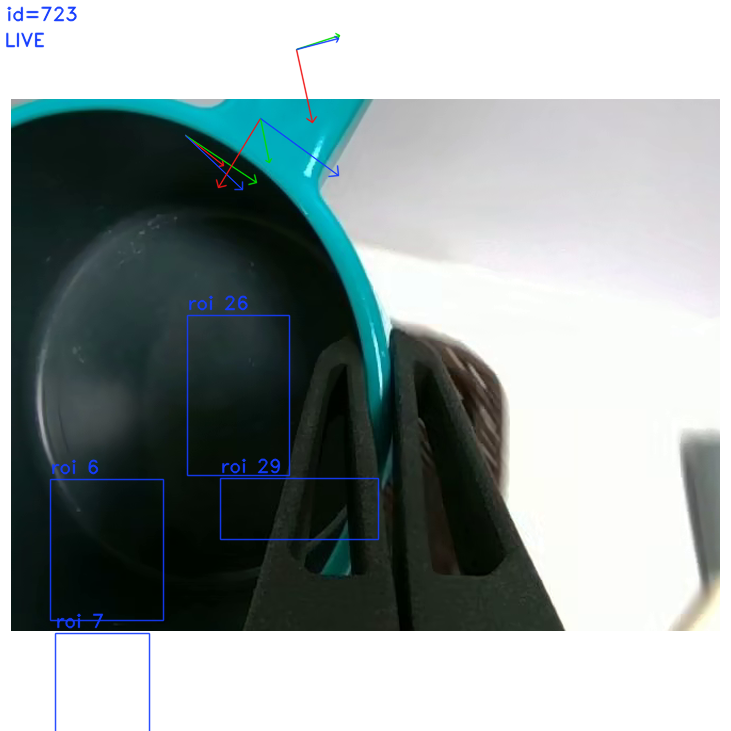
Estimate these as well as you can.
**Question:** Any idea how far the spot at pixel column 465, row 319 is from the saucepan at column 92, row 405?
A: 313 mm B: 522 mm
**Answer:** A

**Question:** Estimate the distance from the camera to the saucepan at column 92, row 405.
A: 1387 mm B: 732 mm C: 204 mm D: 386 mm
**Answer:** C

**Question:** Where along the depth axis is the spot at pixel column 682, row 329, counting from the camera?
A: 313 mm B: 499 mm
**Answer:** B

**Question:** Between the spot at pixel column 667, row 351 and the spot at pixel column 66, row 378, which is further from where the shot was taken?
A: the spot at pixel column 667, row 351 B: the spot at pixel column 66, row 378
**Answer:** A

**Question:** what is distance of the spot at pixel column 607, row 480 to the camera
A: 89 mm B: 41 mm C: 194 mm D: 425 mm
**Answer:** D

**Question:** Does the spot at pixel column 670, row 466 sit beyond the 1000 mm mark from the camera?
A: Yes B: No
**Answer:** B

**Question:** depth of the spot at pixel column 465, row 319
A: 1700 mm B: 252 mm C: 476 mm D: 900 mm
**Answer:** C

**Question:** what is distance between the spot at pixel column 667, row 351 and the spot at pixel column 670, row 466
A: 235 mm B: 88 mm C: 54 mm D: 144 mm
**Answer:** B

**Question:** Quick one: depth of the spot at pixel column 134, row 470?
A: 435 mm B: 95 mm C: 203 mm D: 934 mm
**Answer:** C

